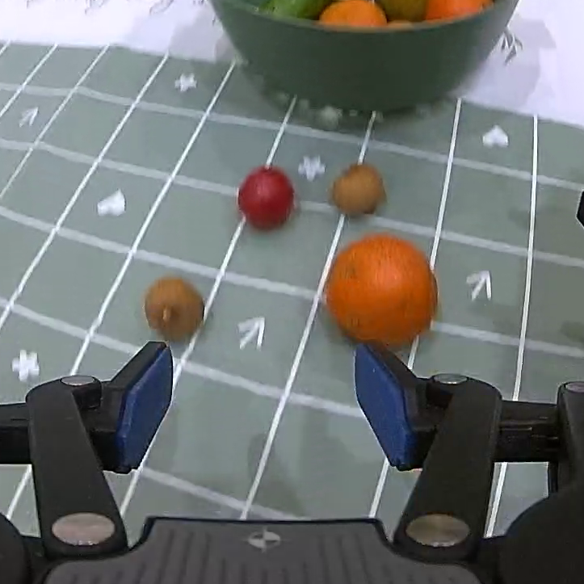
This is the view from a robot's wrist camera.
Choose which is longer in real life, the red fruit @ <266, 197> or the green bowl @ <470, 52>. green bowl
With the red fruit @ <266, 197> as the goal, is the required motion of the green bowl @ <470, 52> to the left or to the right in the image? left
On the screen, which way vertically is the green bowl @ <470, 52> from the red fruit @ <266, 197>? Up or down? up
